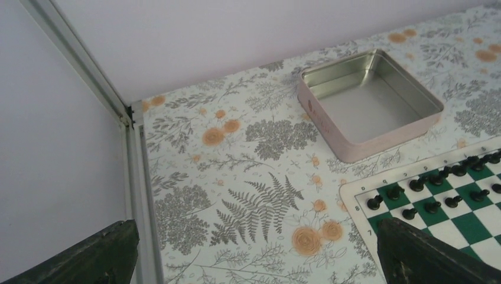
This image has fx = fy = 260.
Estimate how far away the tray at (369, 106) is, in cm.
45.5
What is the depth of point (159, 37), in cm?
46.8
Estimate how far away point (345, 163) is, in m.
0.423
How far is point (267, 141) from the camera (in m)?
0.460
